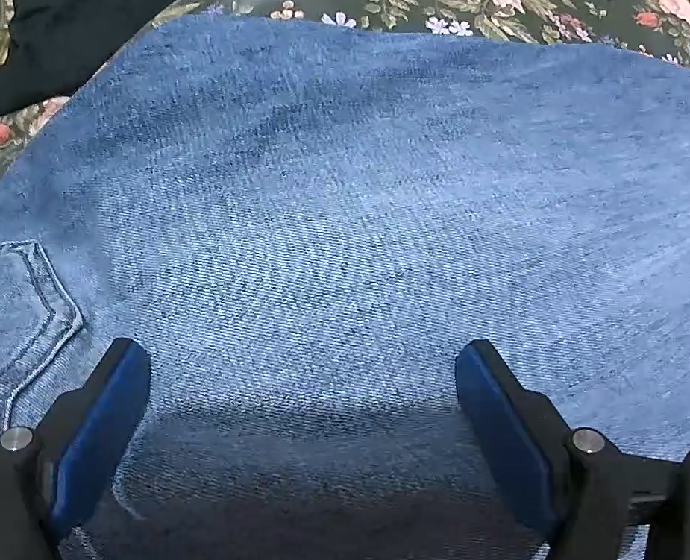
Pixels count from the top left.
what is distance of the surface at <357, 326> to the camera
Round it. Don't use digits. Twelve centimetres.
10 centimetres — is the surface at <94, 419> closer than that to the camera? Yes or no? Yes.
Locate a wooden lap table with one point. No wooden lap table in this image.
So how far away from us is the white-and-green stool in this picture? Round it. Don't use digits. No white-and-green stool in view.
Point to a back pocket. <3, 312>
